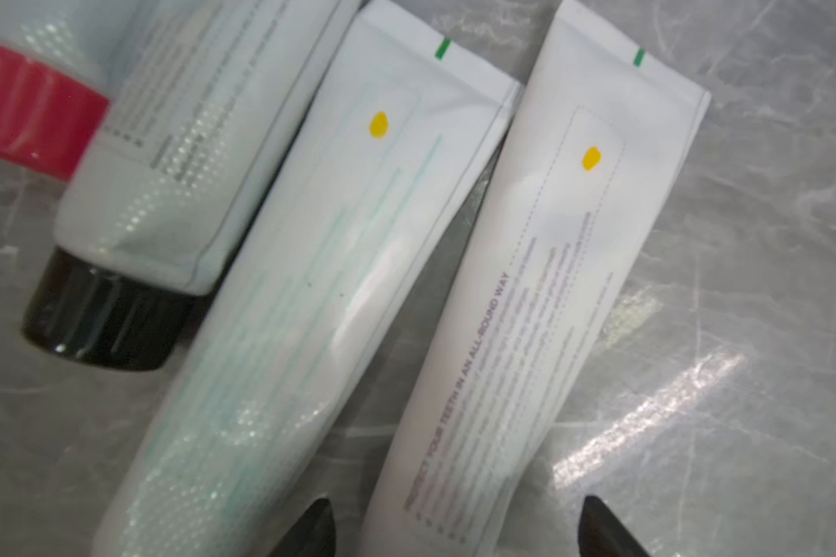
How much approach distance remains between the fingertips and the white toothpaste tube at (609, 113)? Give it in cm.
About 5.1 cm along the axis.
wrist camera vertical offset from the gripper's centerline to the white toothpaste tube at (609, 113)
Give it in cm.
Offset is 8.2 cm up.
Please say if the white toothpaste tube at (609, 113) is on the left or right of the tool.
Right, judging by the image.
